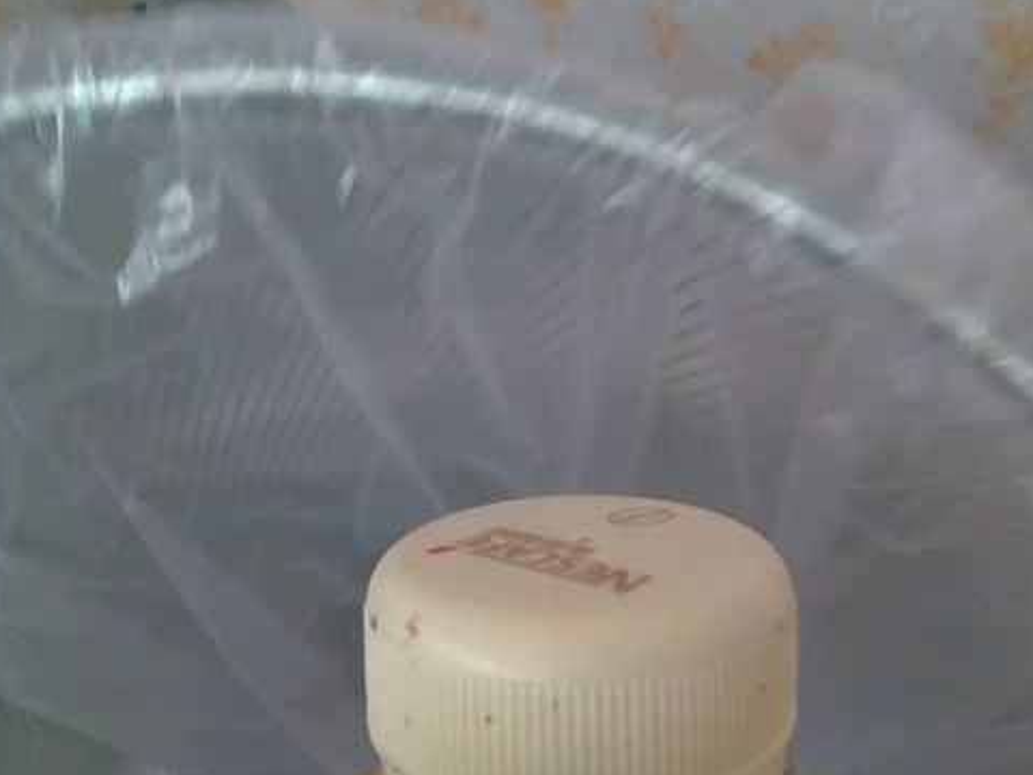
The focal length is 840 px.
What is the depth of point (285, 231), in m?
0.11
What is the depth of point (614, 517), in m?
0.07
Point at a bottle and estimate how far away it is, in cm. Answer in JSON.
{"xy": [582, 657], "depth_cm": 5.5}
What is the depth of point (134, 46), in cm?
10.4
